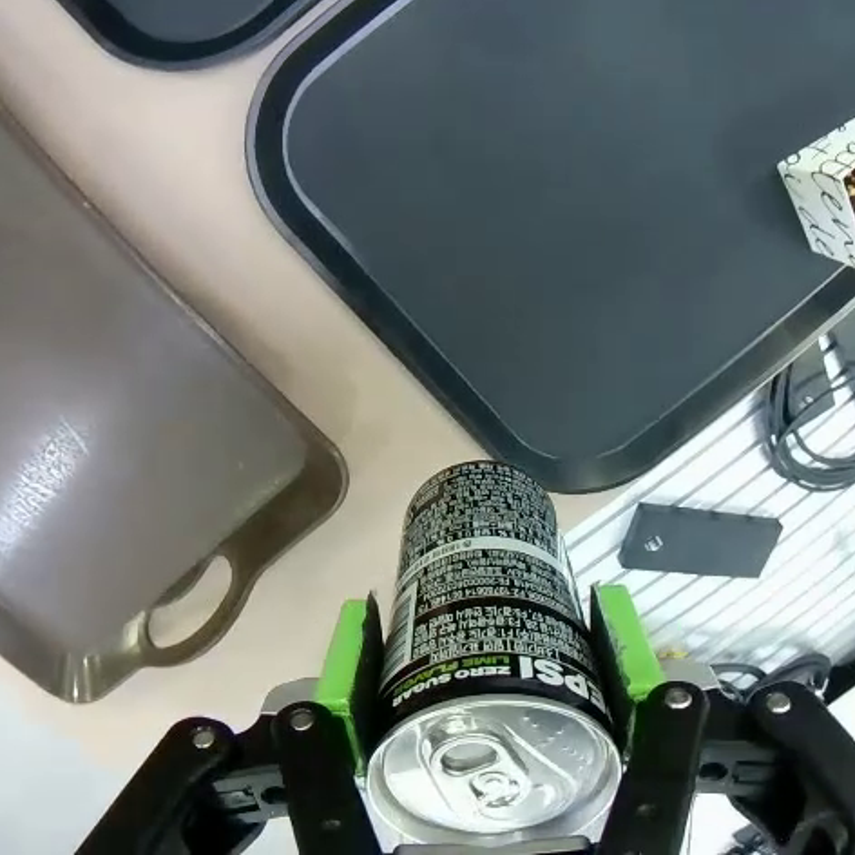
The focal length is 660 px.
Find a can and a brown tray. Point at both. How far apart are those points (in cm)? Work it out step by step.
Can: pixel (495, 754), depth ≈ 10.6 cm
Brown tray: pixel (80, 448), depth ≈ 31.0 cm
Offset in the image plane ≈ 21.2 cm
Depth offset = 31.0 − 10.6 = 20.4 cm
Straight-line distance = √(offset in the image plane² + depth offset²) = √(21.2² + 20.4²) = 29.4 cm
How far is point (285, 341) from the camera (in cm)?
30.0
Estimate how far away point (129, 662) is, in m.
0.361
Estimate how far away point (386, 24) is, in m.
0.240
